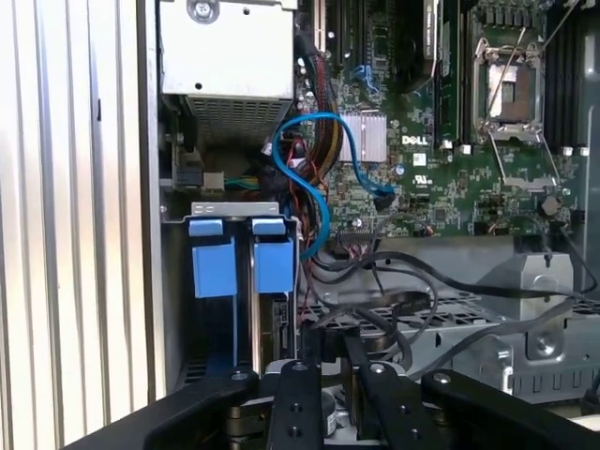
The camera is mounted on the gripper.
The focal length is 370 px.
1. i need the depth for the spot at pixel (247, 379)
4.1 in
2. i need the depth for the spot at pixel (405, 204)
13.9 in
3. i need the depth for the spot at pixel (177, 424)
3.3 in
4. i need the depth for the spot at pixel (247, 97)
7.1 in
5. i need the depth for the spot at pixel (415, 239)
14.5 in
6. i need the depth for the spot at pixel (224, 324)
12.7 in
